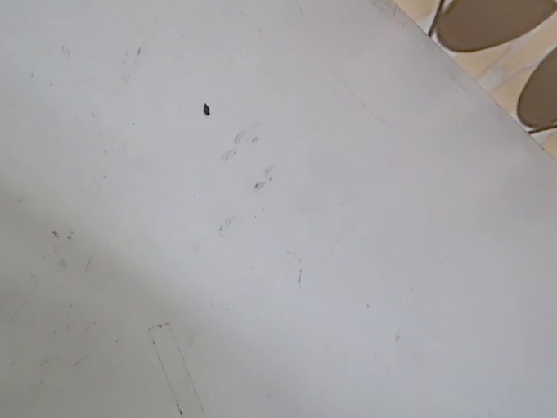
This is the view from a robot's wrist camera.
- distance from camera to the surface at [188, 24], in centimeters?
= 35.6
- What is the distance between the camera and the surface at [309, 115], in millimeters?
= 395
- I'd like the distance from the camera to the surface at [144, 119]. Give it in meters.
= 0.300
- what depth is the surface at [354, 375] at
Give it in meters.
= 0.314
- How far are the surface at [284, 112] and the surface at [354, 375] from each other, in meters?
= 0.167
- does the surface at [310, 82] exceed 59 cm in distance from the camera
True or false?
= False.
